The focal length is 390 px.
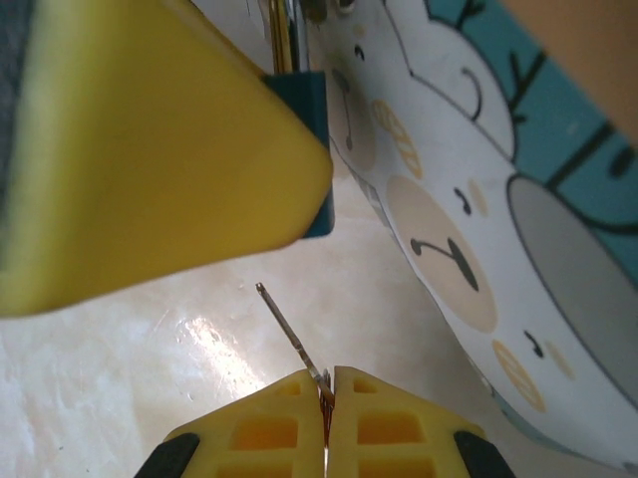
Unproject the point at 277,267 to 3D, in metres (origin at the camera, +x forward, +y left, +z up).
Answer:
(0.141, 0.015, -0.009)

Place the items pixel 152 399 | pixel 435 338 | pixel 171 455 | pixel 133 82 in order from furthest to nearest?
pixel 152 399
pixel 435 338
pixel 171 455
pixel 133 82

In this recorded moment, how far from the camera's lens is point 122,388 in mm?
154

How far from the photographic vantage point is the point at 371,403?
7.3 cm

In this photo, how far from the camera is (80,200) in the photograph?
0.035 meters

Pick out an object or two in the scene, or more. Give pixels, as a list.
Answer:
- key (290, 332)

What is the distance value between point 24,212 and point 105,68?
0.048 ft

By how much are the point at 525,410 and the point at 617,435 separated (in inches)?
0.80

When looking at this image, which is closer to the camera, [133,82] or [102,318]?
[133,82]

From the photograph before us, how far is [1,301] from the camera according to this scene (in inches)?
1.46

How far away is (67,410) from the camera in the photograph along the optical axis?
160mm

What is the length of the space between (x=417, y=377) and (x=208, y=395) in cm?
7.5

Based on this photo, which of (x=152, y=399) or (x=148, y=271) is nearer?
(x=148, y=271)

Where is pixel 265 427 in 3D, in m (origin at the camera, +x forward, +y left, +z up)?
(0.072, 0.010, -0.034)

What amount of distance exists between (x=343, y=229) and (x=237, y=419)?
7.9cm

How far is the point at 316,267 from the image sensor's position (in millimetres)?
136

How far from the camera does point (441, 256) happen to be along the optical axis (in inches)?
2.66

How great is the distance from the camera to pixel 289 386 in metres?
0.081
